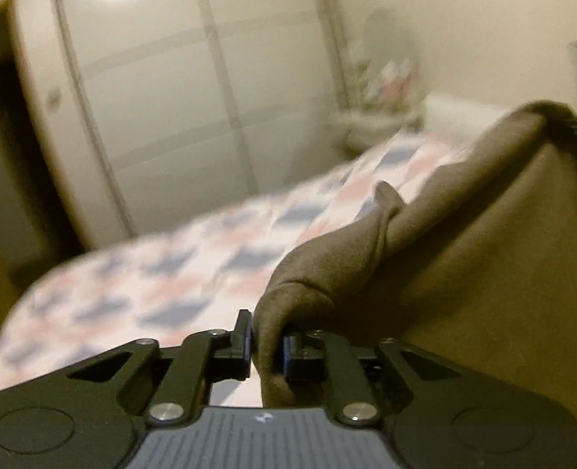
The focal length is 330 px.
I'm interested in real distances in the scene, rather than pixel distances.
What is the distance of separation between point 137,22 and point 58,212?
2150 mm

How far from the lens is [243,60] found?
1.84 metres

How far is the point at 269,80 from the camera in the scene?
196.1 centimetres

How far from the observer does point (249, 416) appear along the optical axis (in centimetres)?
6.0

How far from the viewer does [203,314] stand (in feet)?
2.60

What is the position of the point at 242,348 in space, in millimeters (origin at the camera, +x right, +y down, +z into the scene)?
(-14, 37, 102)

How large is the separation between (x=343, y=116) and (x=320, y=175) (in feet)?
1.50

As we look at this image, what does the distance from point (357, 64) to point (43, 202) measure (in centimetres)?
302.2

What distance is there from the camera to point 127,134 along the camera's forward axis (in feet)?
5.66

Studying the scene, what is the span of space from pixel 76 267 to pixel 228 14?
167.1 cm

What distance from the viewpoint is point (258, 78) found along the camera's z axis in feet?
6.33

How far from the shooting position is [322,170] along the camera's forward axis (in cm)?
234.7

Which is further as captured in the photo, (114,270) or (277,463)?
(114,270)

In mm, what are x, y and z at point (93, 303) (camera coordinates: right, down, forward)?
(-618, 218, 902)

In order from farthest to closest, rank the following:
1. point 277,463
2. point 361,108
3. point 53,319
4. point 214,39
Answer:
point 361,108, point 214,39, point 53,319, point 277,463

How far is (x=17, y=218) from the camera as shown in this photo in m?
2.29

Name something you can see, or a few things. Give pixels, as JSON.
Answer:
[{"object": "brown garment", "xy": [491, 265]}]

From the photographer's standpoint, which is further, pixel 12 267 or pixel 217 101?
pixel 12 267
